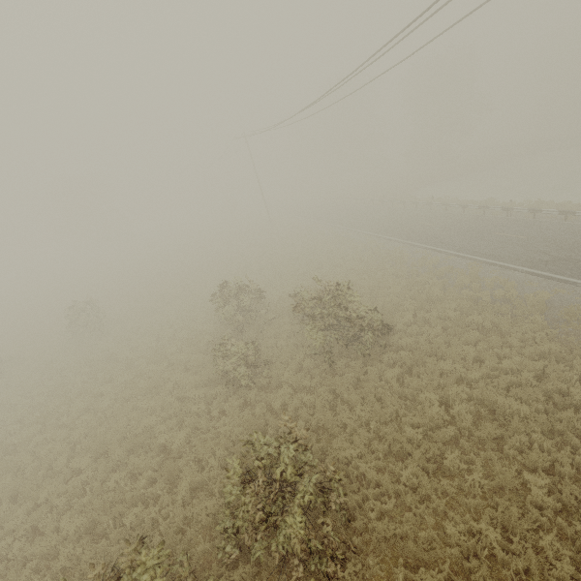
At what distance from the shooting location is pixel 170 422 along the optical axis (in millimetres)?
12417

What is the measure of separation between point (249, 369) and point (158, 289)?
1900 centimetres

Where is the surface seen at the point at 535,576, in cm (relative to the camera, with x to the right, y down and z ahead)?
(467, 546, 594)

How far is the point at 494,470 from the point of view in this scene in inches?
308

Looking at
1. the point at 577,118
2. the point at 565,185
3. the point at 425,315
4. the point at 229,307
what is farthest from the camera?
the point at 577,118

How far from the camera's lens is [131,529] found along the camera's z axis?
30.0ft

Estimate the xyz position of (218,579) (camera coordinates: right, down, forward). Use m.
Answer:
(-1.64, 6.57, 7.22)

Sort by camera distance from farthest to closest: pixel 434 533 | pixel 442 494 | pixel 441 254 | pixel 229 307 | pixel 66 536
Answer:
pixel 441 254 → pixel 229 307 → pixel 66 536 → pixel 442 494 → pixel 434 533

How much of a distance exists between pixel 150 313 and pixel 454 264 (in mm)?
22088

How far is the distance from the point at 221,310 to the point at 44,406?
33.2 ft

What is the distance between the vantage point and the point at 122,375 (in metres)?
16.5

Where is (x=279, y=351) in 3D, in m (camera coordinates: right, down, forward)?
(-0.52, 2.86, 14.60)

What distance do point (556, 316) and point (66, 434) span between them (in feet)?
67.6

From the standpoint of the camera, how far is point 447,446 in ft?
28.5

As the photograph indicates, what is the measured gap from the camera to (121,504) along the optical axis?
389 inches

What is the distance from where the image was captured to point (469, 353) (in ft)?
36.5

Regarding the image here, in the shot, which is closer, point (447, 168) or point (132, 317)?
point (132, 317)

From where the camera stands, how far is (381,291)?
56.6ft

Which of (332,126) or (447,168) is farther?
(332,126)

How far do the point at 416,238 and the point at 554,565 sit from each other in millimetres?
20615

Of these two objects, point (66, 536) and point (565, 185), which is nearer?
point (66, 536)
